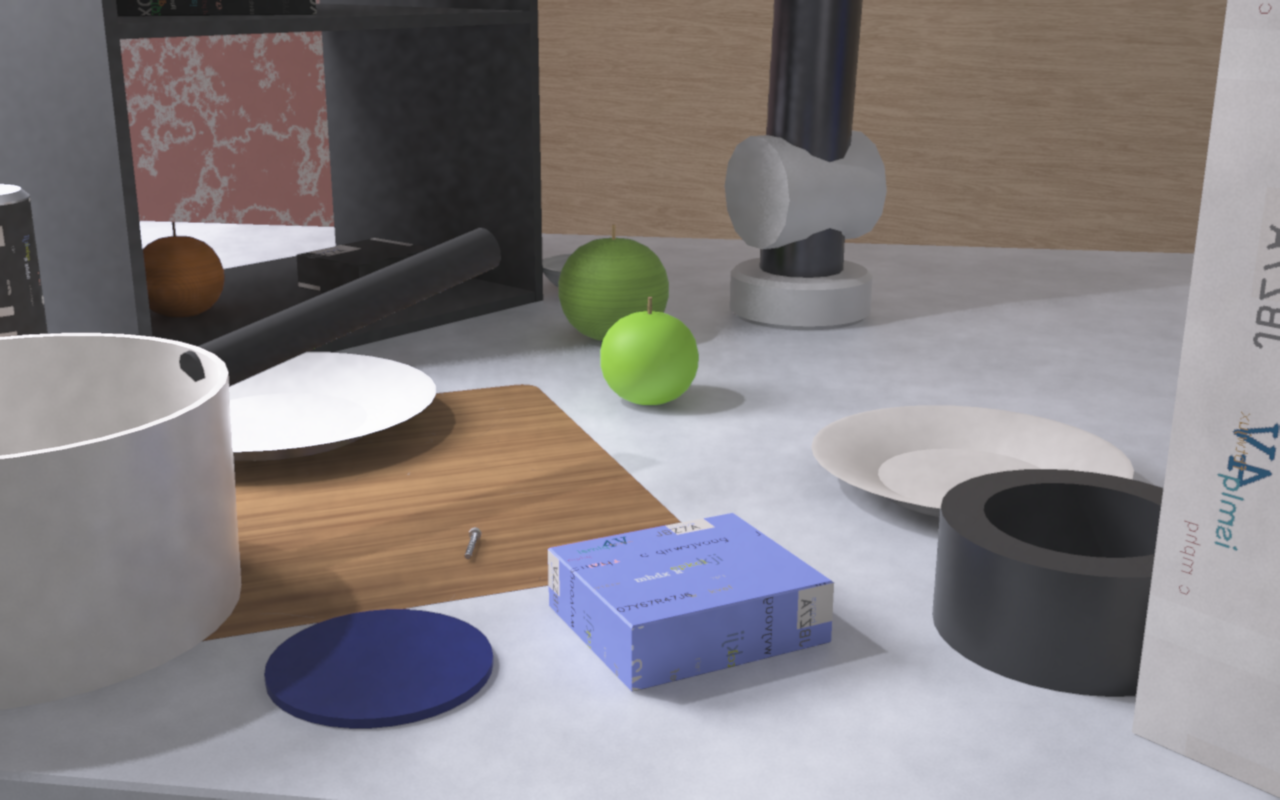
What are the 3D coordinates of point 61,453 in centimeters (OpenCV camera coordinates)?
(-19.9, 1.8, 46.9)

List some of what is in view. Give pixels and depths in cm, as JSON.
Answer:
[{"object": "plate", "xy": [952, 450], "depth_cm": 74.0}, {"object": "bolt", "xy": [473, 539], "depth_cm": 62.2}]

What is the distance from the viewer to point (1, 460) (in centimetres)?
46.0

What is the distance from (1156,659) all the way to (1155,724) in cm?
2.4

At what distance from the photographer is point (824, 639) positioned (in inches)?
21.08

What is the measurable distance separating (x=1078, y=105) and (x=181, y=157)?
2.194m

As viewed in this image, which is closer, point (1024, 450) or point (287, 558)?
point (287, 558)

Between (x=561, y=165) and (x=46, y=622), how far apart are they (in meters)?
3.512

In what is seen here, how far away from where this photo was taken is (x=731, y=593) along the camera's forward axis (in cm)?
51.8

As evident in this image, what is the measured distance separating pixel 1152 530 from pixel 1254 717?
127 millimetres

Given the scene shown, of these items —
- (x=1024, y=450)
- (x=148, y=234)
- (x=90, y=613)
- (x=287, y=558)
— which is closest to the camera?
(x=90, y=613)

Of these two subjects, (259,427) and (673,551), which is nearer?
(673,551)

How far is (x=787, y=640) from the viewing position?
0.527 m

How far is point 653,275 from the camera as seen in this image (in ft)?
3.066

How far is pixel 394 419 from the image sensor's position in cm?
74.8

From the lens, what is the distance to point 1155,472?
2.364 feet

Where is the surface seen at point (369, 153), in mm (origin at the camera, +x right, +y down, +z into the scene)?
(-232, -212, 1169)

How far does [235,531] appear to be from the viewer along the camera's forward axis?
56.6 cm
